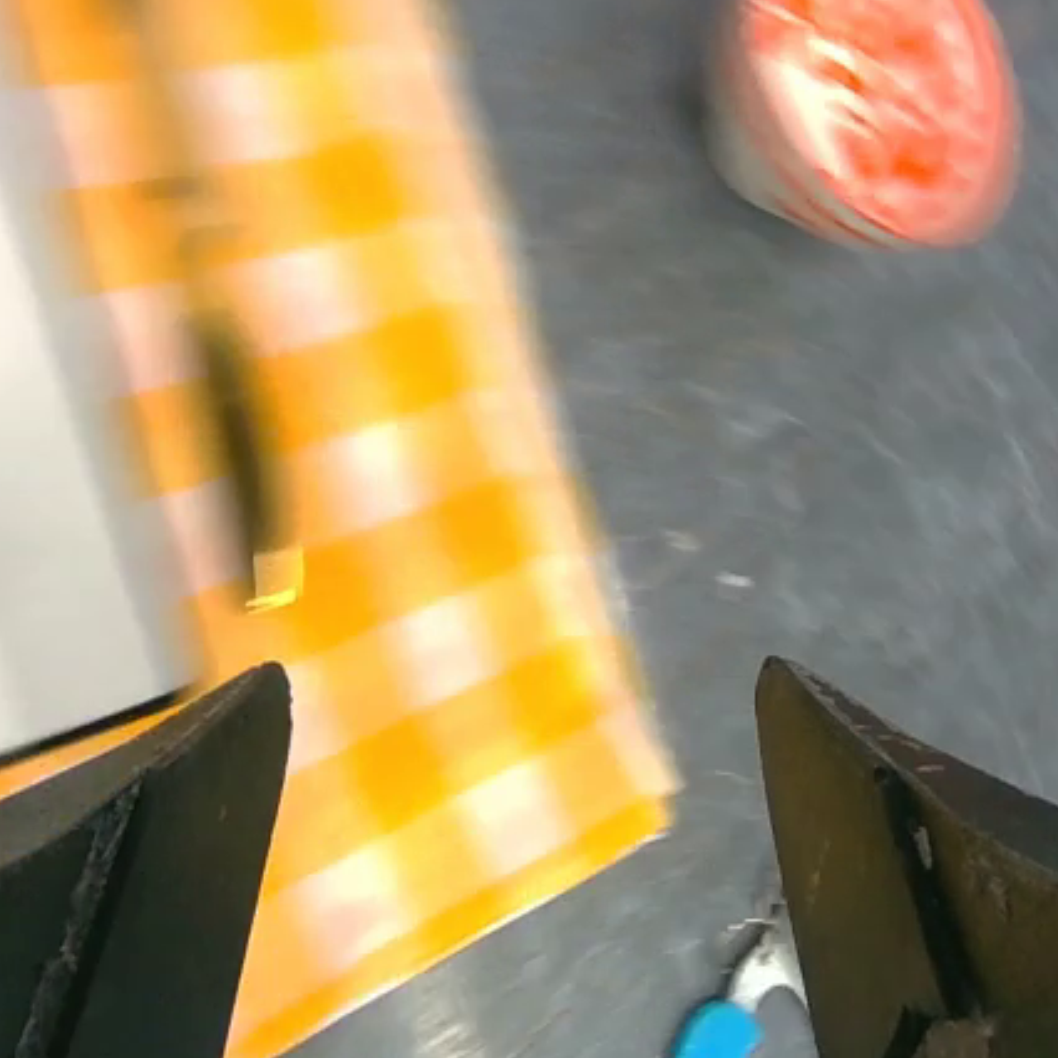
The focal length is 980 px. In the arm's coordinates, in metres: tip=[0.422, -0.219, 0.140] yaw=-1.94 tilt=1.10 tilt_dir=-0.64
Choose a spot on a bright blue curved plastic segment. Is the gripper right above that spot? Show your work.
Bright blue curved plastic segment: pixel (711, 1046)
Spot straight below the gripper: (312, 695)
Error right in the image ≈ 0.134 m
Error up in the image ≈ -0.110 m
Image right, in the arm's axes = (cos(yaw), sin(yaw)) = (cos(-1.94), sin(-1.94)) = (-0.361, -0.933)
Image up, in the arm's axes = (-sin(yaw), cos(yaw)) = (0.933, -0.361)
Move = error right × image right + error up × image up = 0.134 × (-0.361, -0.933) + (-0.110) × (0.933, -0.361) = (-0.151, -0.085) m
New position = tip + move = (0.422, -0.219) + (-0.151, -0.085) = (0.271, -0.304) m
Distance to move = √((-0.151)² + (-0.085)²) = 0.173 m
Lined up (within 0.02 m)? 0.173 ≥ 0.02, so no
